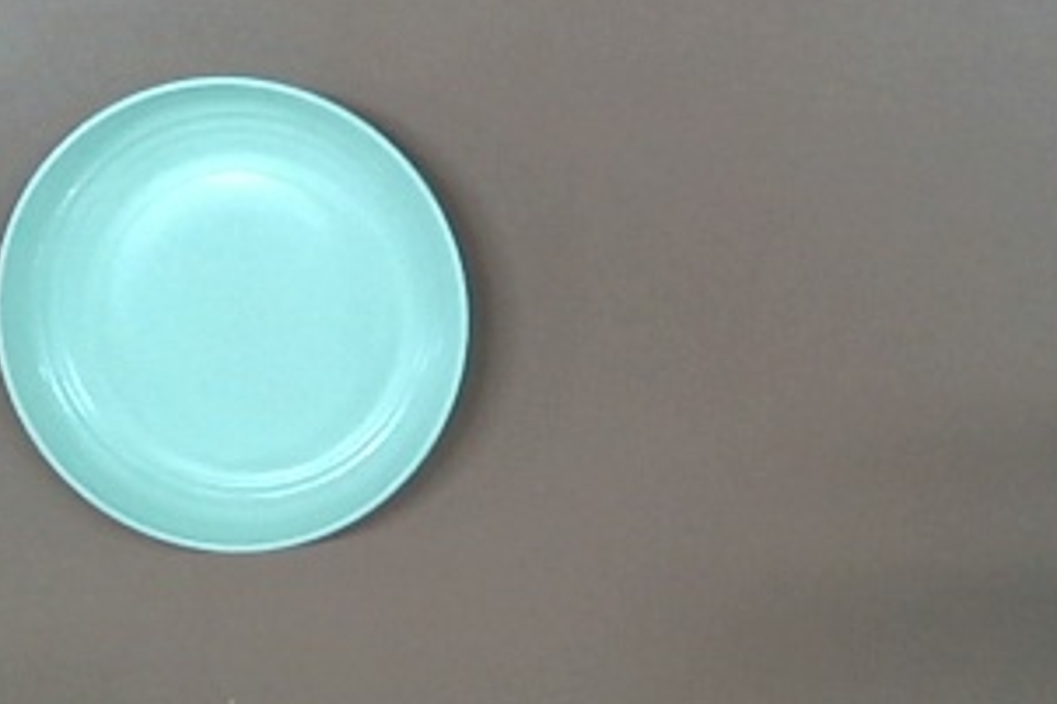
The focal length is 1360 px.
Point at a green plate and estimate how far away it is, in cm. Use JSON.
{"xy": [236, 313], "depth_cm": 58.2}
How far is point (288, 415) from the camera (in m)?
0.59
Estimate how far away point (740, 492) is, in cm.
59.3
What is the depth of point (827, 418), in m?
0.59
